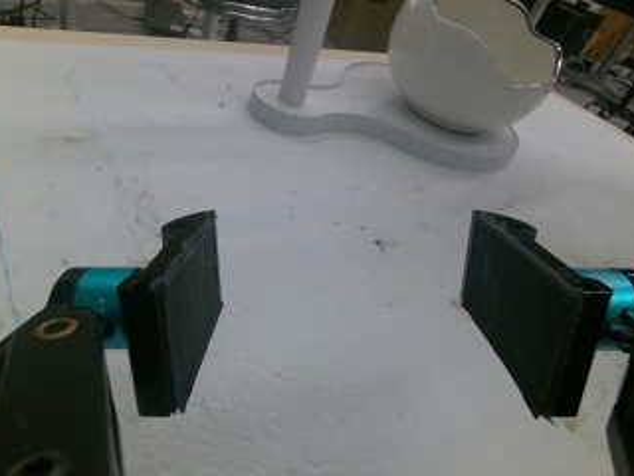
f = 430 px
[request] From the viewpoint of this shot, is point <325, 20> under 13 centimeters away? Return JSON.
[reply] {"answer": false}
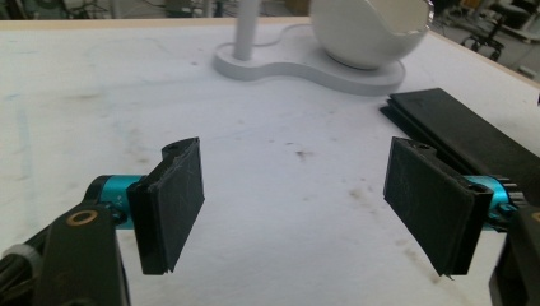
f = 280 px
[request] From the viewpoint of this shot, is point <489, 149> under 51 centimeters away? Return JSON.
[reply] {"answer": true}
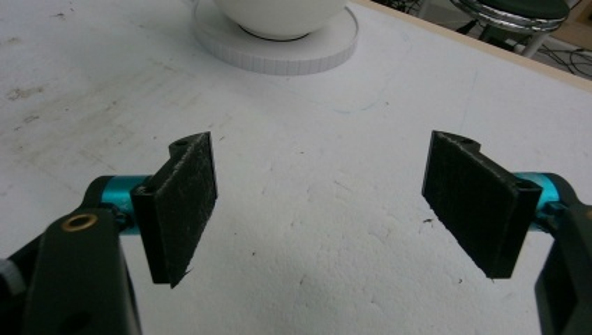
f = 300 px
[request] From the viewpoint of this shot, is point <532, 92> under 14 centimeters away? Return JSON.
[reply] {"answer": false}
